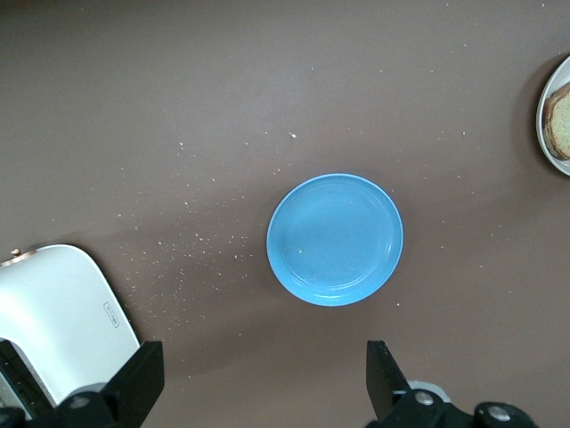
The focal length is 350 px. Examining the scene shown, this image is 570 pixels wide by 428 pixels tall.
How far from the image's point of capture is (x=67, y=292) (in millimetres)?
401

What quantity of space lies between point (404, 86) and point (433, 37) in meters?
0.075

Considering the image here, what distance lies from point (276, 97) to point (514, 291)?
492mm

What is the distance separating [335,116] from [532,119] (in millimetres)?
297

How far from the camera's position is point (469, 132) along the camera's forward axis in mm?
503

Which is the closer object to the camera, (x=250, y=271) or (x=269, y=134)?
(x=269, y=134)

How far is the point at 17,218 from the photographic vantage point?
47.1cm

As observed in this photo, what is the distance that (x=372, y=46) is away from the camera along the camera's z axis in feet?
1.534

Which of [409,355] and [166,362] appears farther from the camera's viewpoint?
[409,355]

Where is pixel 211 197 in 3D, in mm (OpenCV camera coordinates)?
(-108, -29, 490)

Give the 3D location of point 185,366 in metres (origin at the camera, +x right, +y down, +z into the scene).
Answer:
(-0.161, 0.233, 0.541)

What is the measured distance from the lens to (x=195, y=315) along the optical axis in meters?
0.525

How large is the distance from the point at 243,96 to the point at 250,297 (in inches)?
11.47

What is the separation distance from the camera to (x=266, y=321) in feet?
1.764

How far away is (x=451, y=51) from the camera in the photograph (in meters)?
0.477

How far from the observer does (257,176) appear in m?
0.490

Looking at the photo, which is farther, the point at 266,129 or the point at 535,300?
the point at 535,300

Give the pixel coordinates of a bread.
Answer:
[560,120]
